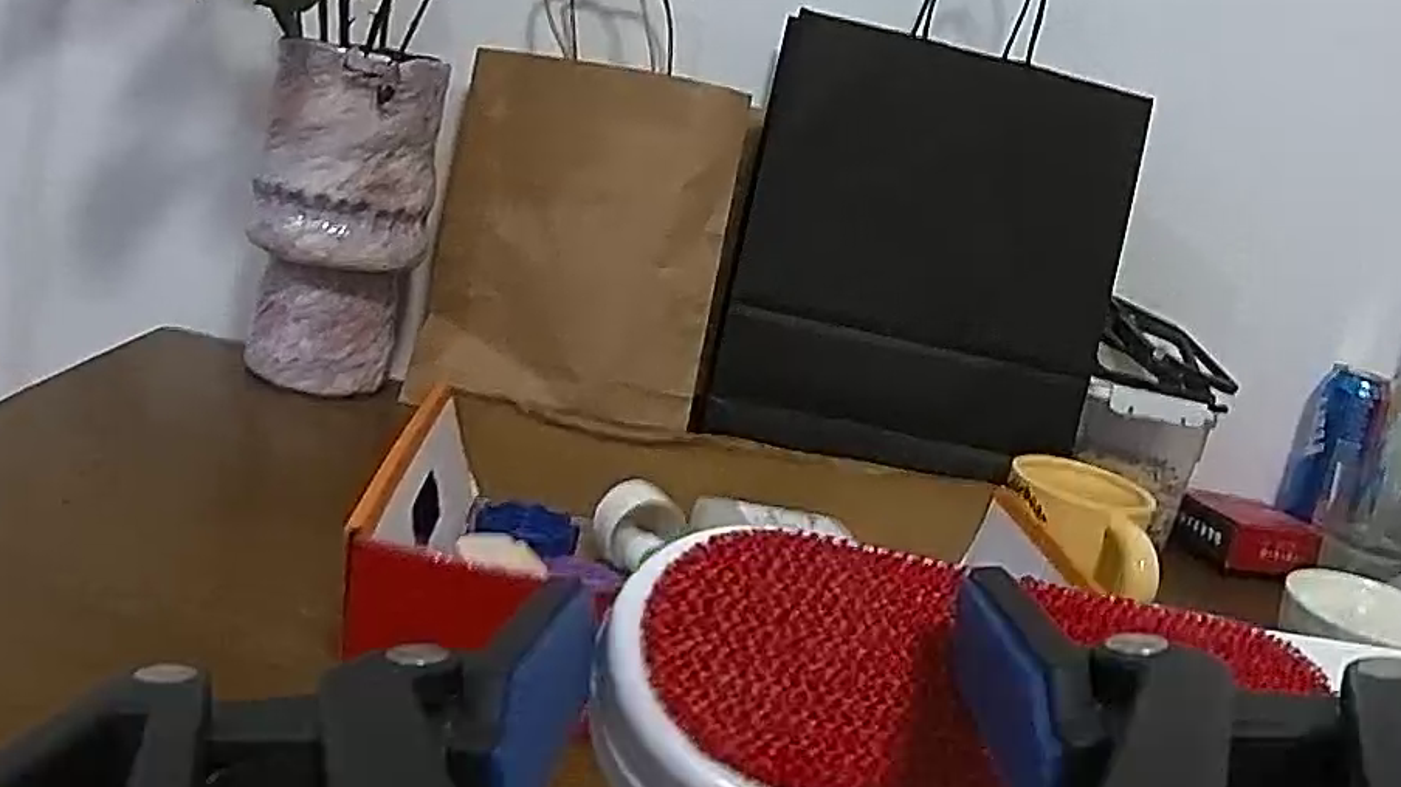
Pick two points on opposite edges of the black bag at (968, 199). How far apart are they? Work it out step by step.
Real size ≈ 25.5 cm
Edges: (756, 154), (1125, 234)
Size in pixels = √((1125 − 756)² + (234 − 154)²) = 378 px
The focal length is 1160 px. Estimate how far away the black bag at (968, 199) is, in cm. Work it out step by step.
Distance = focal length × real size / size in pixels = 1160 × 25.5 / 378 = 78.3 cm
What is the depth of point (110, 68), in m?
0.823
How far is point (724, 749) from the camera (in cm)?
14.0
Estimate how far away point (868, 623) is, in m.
0.159
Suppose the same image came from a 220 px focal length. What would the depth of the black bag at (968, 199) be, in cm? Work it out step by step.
Distance = focal length × real size / size in pixels = 220 × 25.5 / 378 = 14.8 cm
